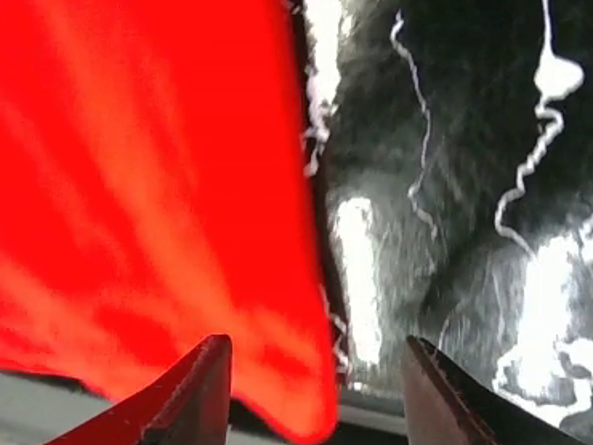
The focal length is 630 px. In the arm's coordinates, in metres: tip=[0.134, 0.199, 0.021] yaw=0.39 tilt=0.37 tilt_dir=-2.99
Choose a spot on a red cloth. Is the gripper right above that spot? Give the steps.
Red cloth: at (53, 180)
Where the gripper would land: (332, 314)
Gap right in the image ≈ -0.073 m
Gap up in the image ≈ 0.025 m
Image right, in the arm's axes = (cos(yaw), sin(yaw)) = (cos(0.39), sin(0.39)) = (0.925, 0.380)
Image up, in the arm's axes = (-sin(yaw), cos(yaw)) = (-0.380, 0.925)
Move = gap right * image right + gap up * image up = -0.073 * (0.925, 0.380) + 0.025 * (-0.380, 0.925) = (-0.077, -0.005) m
New position = tip + move = (0.134, 0.199) + (-0.077, -0.005) = (0.057, 0.194) m
Distance to move = sqrt((-0.077)^2 + (-0.005)^2) = 0.077 m
Lined up (within 0.02 m)? 0.077 >= 0.02, so no
